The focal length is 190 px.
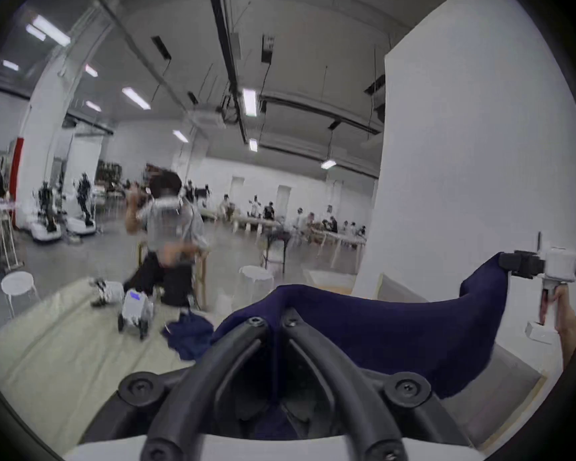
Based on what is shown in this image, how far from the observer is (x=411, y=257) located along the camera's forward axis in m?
1.018

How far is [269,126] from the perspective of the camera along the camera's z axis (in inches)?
330.82

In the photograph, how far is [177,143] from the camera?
741.5 centimetres

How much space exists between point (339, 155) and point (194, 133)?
7.258 metres

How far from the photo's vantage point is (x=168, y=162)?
24.434 ft

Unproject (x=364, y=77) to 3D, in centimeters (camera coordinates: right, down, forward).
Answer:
(224.5, -433.8, 398.3)

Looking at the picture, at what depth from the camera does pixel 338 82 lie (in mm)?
4594

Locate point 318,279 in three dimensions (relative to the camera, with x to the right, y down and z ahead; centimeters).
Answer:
(54.3, 87.8, 329.3)

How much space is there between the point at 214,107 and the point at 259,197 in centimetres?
447.4

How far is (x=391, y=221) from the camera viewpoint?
4.258 feet

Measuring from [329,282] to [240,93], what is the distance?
182.37 inches

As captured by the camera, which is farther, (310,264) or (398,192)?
(310,264)

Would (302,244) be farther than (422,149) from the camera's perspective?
Yes

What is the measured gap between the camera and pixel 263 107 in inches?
272.82

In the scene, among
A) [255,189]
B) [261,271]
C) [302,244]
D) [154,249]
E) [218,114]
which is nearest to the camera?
[154,249]

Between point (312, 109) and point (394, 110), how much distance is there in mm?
3503

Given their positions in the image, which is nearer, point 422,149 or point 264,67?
point 422,149

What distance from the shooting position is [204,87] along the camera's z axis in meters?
5.462

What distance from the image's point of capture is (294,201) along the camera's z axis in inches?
335.59

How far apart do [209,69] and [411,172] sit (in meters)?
6.850

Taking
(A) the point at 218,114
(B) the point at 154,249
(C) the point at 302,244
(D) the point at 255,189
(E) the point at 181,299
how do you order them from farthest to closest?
(D) the point at 255,189, (C) the point at 302,244, (A) the point at 218,114, (B) the point at 154,249, (E) the point at 181,299

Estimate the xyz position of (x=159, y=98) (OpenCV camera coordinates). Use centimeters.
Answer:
(-544.0, -574.8, 556.7)

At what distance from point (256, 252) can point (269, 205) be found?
13.640ft
